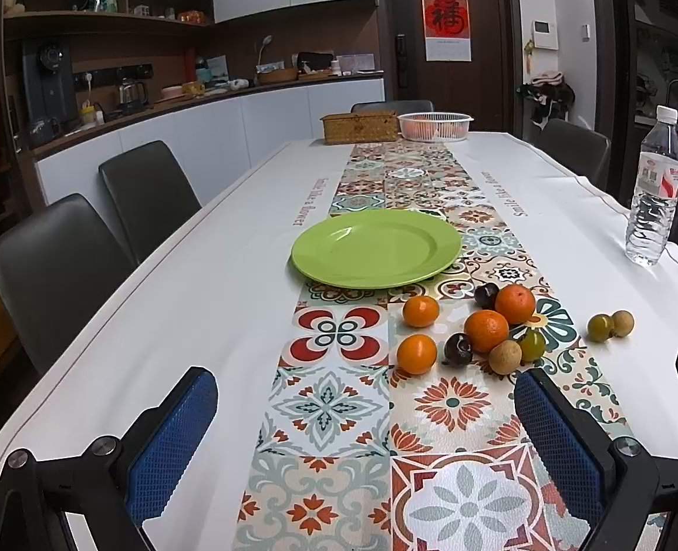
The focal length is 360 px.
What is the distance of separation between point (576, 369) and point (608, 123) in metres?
2.021

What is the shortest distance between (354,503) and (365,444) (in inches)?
1.86

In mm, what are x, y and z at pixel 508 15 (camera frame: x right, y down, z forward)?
(1140, -1806, 1815)

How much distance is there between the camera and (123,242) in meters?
1.026

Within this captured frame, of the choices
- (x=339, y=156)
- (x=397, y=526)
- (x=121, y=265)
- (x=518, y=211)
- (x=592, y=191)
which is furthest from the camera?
(x=339, y=156)

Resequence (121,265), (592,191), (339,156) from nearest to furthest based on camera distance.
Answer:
(592,191), (121,265), (339,156)

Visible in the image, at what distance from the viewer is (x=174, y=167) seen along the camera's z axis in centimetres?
120.5

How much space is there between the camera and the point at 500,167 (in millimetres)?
802

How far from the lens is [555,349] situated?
28.2 cm

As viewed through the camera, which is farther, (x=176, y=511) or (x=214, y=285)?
(x=214, y=285)

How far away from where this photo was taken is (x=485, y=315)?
0.951 feet

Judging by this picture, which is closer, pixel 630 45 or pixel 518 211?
pixel 518 211

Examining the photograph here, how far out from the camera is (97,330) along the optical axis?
0.387 m

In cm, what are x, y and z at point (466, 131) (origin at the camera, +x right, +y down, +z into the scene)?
(42.9, -49.0, 110.8)

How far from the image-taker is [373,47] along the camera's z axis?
2000mm

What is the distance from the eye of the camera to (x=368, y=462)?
22.4 centimetres

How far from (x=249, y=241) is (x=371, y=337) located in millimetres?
306

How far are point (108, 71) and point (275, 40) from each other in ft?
3.809

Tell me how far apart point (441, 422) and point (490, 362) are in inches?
2.62

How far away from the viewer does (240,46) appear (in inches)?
80.46

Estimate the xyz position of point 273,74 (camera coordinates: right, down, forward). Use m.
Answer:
(-0.436, -1.263, 2.007)

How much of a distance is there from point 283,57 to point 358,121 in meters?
1.389

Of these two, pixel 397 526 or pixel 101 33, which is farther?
pixel 101 33
